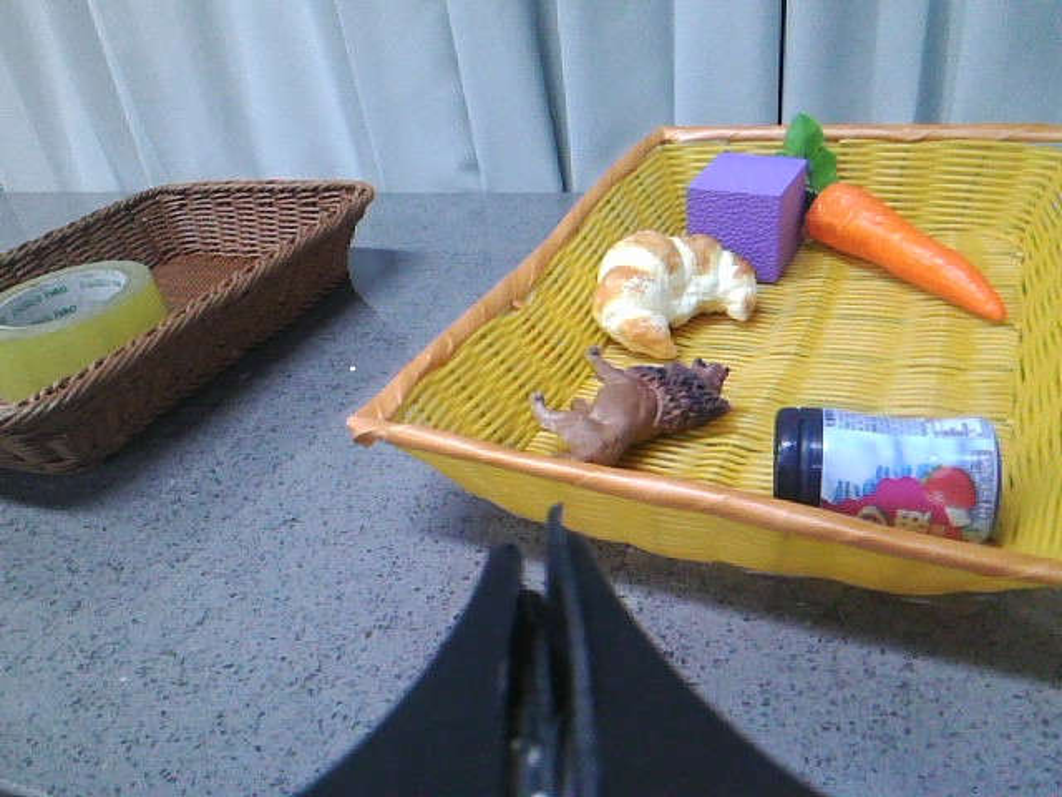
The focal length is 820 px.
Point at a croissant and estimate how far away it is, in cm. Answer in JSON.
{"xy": [657, 278], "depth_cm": 46.9}
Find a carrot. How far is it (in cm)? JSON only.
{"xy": [850, 220], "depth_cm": 50.8}
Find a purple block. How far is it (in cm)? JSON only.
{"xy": [747, 198], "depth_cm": 49.6}
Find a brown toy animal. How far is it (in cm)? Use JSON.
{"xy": [643, 402], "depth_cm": 38.2}
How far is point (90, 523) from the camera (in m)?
0.416
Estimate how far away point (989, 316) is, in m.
0.454
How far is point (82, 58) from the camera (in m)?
0.895
